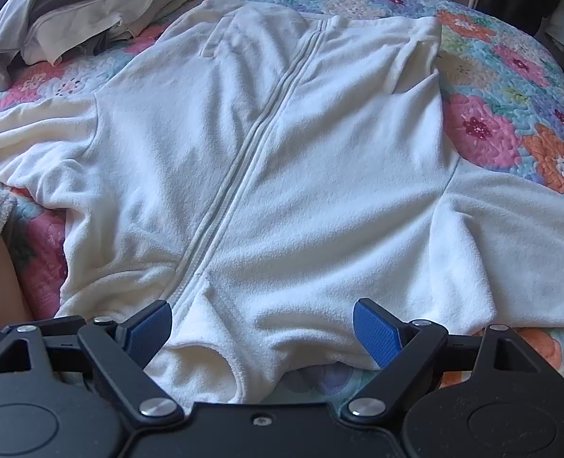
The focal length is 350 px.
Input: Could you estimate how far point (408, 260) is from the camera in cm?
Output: approximately 33.1 cm
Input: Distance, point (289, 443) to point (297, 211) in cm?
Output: approximately 31.6 cm
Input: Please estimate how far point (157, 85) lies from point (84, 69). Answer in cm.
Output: approximately 21.4 cm
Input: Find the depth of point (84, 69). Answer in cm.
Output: approximately 54.1 cm
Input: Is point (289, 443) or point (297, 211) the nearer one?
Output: point (289, 443)
